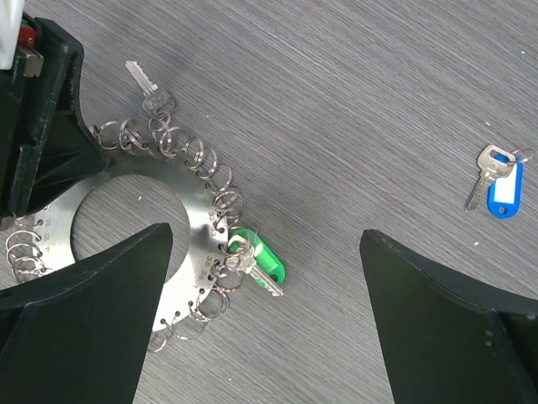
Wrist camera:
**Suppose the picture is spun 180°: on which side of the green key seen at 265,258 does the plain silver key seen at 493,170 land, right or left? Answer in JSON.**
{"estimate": "left"}

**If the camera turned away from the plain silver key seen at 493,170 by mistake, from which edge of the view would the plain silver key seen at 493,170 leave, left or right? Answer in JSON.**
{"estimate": "right"}

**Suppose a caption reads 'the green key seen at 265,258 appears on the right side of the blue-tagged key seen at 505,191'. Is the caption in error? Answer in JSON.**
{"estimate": "yes"}

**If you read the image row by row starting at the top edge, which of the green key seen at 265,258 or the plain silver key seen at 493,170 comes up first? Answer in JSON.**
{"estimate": "the plain silver key"}

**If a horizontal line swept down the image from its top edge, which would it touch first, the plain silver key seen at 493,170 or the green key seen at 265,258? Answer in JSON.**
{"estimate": "the plain silver key"}

